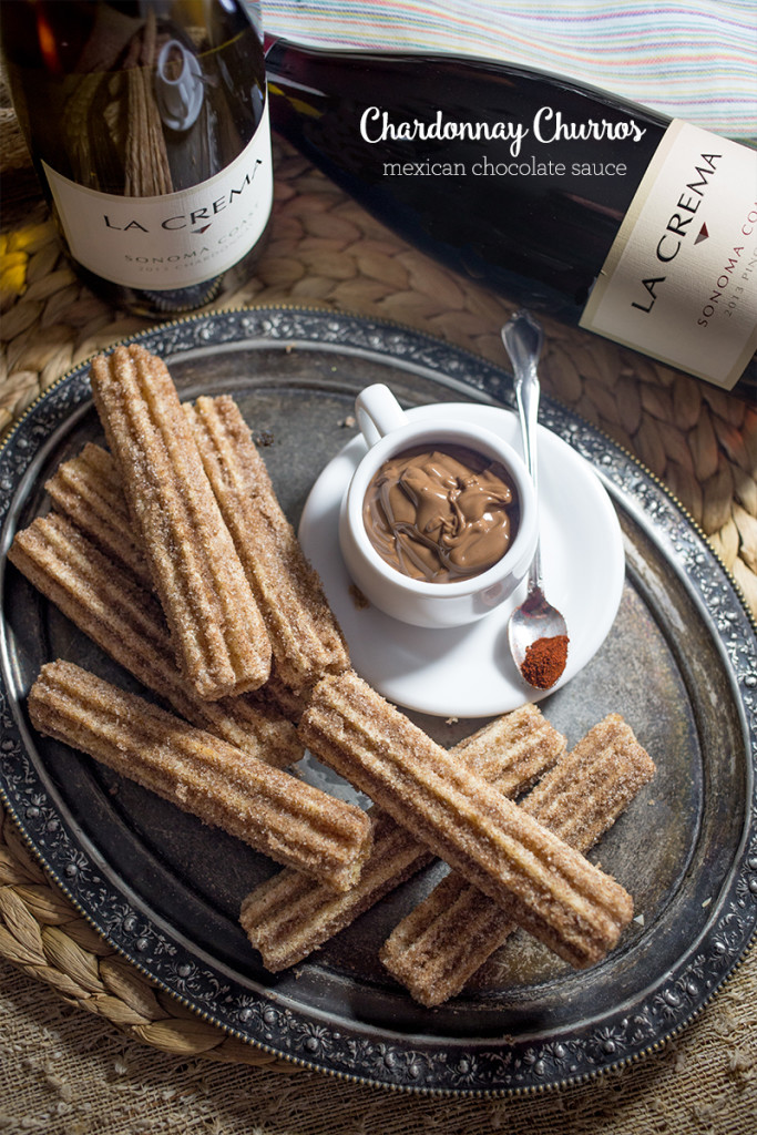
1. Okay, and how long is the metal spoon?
About 0.136 meters.
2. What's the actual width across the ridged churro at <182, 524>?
0.029 meters wide.
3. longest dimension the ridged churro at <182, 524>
I'd put the ridged churro at <182, 524> at 0.127 meters.
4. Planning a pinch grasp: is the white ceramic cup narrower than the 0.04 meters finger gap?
no
